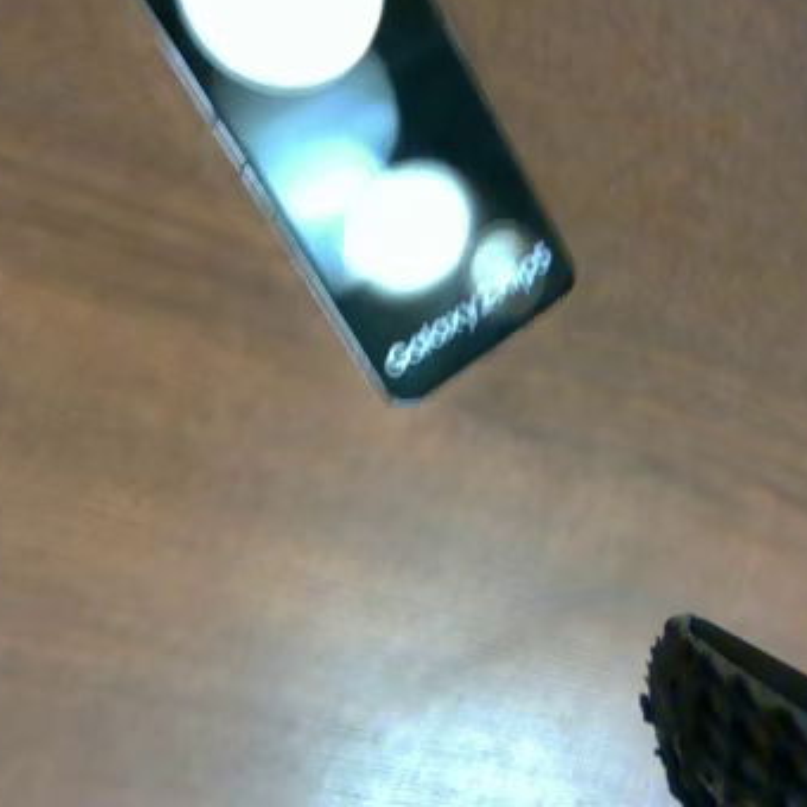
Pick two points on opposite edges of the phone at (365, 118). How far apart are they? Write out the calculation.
Physical size ≈ 7.4 cm
Edges: (249, 188), (463, 60)
Apparent size = √((463 - 249)² + (188 - 60)²) = 249 px
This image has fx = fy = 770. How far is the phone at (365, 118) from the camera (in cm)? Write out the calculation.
Distance = focal length · physical size / apparent size = 770 · 7.4 / 249 = 22.9 cm
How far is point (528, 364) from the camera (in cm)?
24.2
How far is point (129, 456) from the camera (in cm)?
21.5
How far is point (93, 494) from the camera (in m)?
0.214
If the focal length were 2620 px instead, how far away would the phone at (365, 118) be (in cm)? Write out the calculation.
Distance = focal length · physical size / apparent size = 2620 · 7.4 / 249 = 77.9 cm
